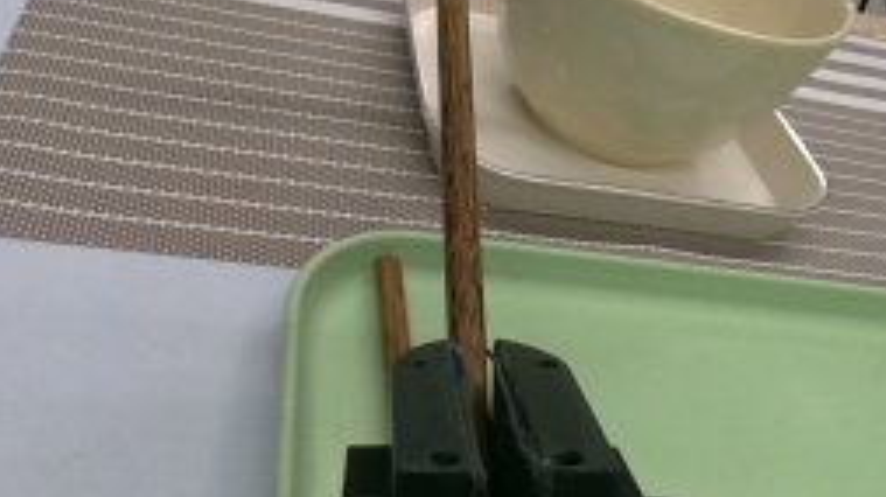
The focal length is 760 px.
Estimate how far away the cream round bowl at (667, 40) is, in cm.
23.4
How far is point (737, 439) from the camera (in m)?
0.202
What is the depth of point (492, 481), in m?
0.095
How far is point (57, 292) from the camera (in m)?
0.188
